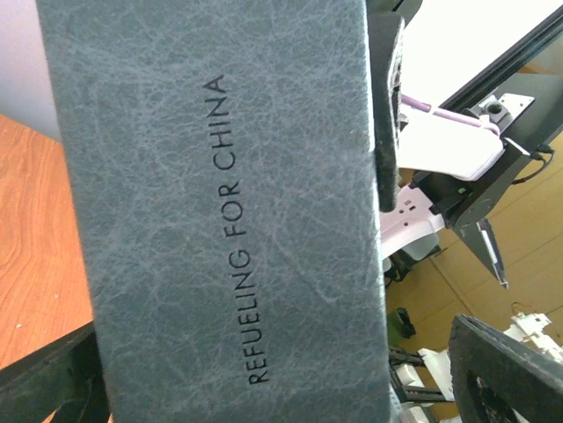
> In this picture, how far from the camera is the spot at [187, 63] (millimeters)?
67 mm
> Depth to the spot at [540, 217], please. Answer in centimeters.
198.5 cm
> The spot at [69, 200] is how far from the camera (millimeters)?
464 mm
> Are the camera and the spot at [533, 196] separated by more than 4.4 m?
no
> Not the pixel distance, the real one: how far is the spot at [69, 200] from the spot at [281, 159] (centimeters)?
48.5 cm
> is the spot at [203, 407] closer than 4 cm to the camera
no
